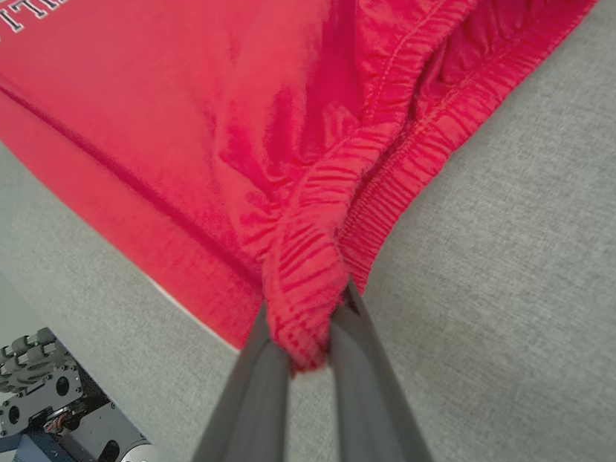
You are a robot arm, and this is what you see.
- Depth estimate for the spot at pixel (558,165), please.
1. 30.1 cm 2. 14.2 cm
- 2.
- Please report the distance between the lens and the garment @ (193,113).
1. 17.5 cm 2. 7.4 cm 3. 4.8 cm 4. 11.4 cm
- 1.
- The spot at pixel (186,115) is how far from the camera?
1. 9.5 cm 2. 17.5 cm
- 2.
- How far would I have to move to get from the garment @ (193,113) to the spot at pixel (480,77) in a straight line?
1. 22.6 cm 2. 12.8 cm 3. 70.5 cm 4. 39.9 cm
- 2.
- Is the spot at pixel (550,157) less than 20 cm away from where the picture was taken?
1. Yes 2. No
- 1.
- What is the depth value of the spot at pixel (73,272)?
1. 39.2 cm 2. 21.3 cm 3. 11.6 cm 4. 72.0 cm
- 2.
